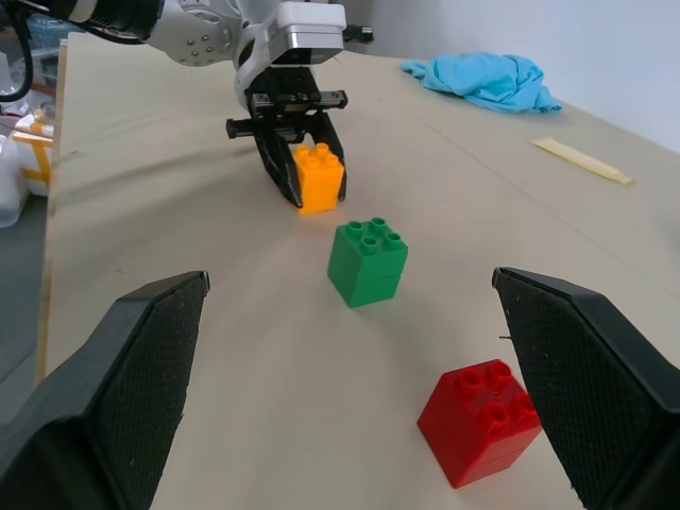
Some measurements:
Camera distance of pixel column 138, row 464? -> 64 mm
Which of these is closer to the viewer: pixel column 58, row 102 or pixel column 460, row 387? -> pixel column 460, row 387
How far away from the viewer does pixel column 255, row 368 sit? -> 199 mm
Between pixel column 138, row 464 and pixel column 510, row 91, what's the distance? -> 731 mm
